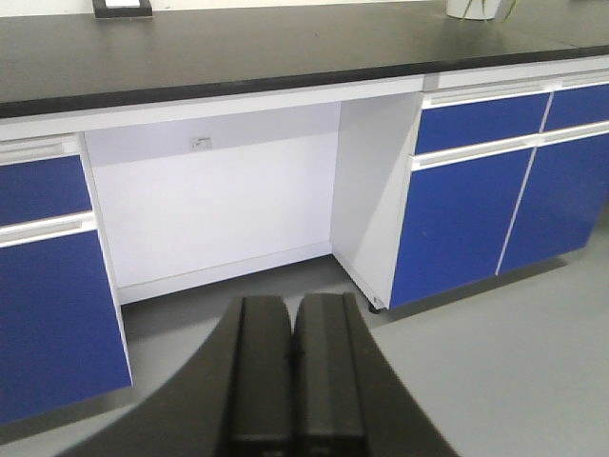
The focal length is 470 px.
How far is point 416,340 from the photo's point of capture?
129.7cm

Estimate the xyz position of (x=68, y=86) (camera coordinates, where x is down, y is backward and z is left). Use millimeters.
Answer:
(-194, -750, 354)

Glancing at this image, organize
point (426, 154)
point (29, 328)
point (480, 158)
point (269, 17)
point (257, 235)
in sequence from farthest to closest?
point (257, 235) > point (269, 17) > point (480, 158) > point (426, 154) > point (29, 328)

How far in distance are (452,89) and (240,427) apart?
1.05m

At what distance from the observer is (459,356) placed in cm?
125.0

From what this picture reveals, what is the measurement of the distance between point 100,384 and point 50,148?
546 millimetres

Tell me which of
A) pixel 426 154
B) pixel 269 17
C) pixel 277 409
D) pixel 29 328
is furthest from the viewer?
pixel 269 17

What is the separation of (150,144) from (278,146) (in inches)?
13.61

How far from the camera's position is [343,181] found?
4.567 feet

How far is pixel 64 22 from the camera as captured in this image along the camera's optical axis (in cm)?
117.6

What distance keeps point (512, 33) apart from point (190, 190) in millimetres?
925

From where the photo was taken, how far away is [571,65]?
110.2 cm

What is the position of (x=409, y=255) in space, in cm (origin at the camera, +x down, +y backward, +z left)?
(12.3, -121.9, -30.5)

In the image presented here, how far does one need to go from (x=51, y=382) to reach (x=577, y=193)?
1448mm

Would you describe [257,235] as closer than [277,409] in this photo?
No

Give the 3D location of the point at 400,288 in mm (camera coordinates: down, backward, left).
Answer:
(215, -1265, -291)

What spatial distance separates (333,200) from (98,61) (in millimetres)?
815

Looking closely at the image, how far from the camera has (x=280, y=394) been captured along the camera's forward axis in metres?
0.08

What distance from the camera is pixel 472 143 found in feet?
3.67

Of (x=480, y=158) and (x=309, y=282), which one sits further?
(x=309, y=282)

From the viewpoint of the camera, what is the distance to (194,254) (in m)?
1.39

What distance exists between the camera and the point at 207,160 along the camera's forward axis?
1257 millimetres

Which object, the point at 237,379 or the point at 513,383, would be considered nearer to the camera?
the point at 237,379
